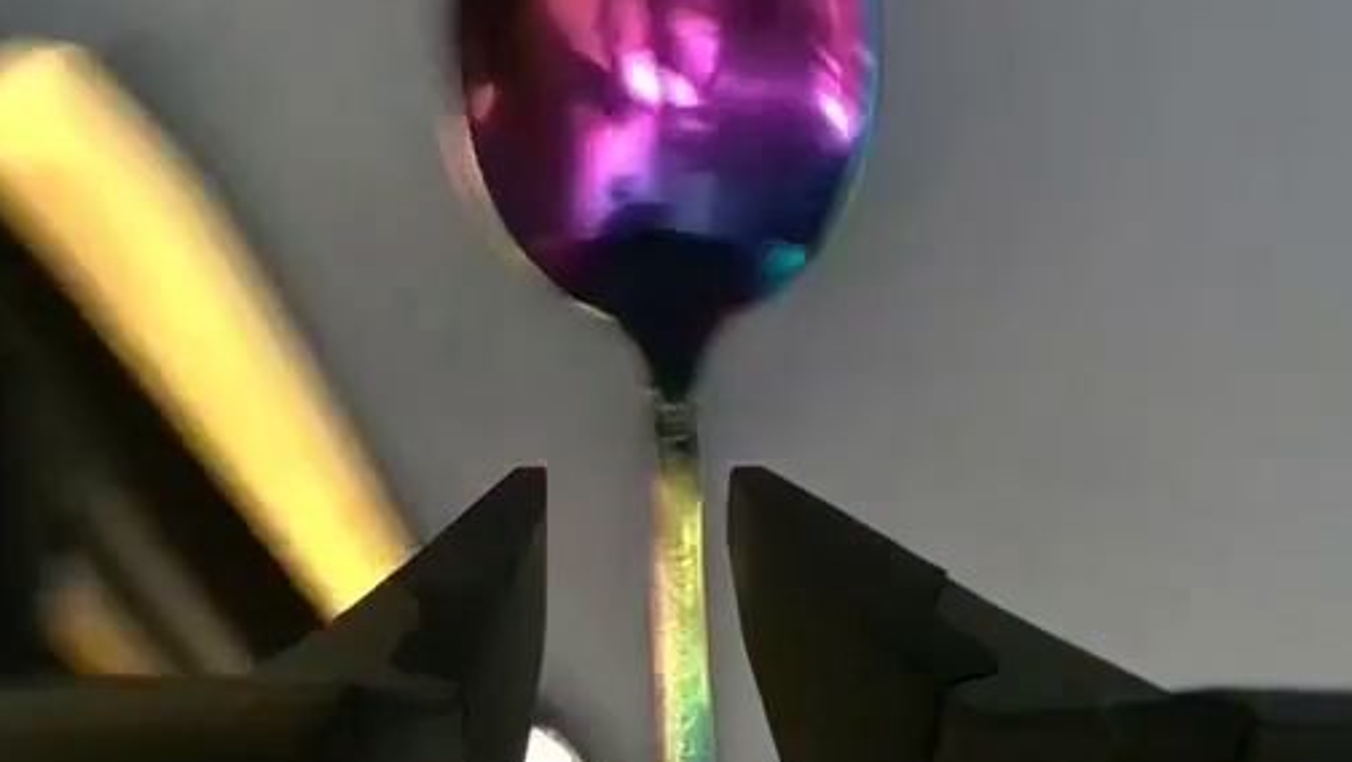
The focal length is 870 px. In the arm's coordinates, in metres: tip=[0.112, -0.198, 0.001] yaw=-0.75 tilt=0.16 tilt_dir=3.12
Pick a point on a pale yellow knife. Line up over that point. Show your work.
Pale yellow knife: pixel (148, 317)
Where the gripper would land: (640, 426)
Error right in the picture: about -0.069 m
Error up in the picture: about 0.016 m
Picture right, in the arm's axes = (cos(yaw), sin(yaw)) = (cos(-0.75), sin(-0.75)) = (0.732, -0.682)
Picture up, in the arm's axes = (-sin(yaw), cos(yaw)) = (0.682, 0.732)
Move = error right * picture right + error up * picture up = -0.069 * (0.732, -0.682) + 0.016 * (0.682, 0.732) = (-0.040, 0.059) m
Goal = tip + move = (0.112, -0.198) + (-0.040, 0.059) = (0.072, -0.139) m
Length of the move = sqrt((-0.040)^2 + 0.059^2) = 0.071 m
Already lined up (within 0.02 m)? 0.071 >= 0.02, so no
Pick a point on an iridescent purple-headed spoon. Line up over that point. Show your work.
Iridescent purple-headed spoon: pixel (669, 87)
Where the gripper would land: (640, 426)
Error right in the picture: about 0.002 m
Error up in the picture: about 0.049 m
Picture right, in the arm's axes = (cos(yaw), sin(yaw)) = (cos(-0.75), sin(-0.75)) = (0.732, -0.682)
Picture up, in the arm's axes = (-sin(yaw), cos(yaw)) = (0.682, 0.732)
Move = error right * picture right + error up * picture up = 0.002 * (0.732, -0.682) + 0.049 * (0.682, 0.732) = (0.035, 0.035) m
Goal = tip + move = (0.112, -0.198) + (0.035, 0.035) = (0.147, -0.163) m
Length of the move = sqrt(0.035^2 + 0.035^2) = 0.049 m
Already lined up (within 0.02 m)? 0.049 >= 0.02, so no
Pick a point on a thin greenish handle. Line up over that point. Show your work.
Thin greenish handle: pixel (680, 570)
Where the gripper would land: (640, 426)
Error right in the picture: about 0.008 m
Error up in the picture: about -0.026 m
Picture right, in the arm's axes = (cos(yaw), sin(yaw)) = (cos(-0.75), sin(-0.75)) = (0.732, -0.682)
Picture up, in the arm's axes = (-sin(yaw), cos(yaw)) = (0.682, 0.732)
Move = error right * picture right + error up * picture up = 0.008 * (0.732, -0.682) + (-0.026) * (0.682, 0.732) = (-0.012, -0.024) m
Goal = tip + move = (0.112, -0.198) + (-0.012, -0.024) = (0.100, -0.222) m
Length of the move = sqrt((-0.012)^2 + (-0.024)^2) = 0.027 m
Already lined up (within 0.02 m)? 0.027 >= 0.02, so no
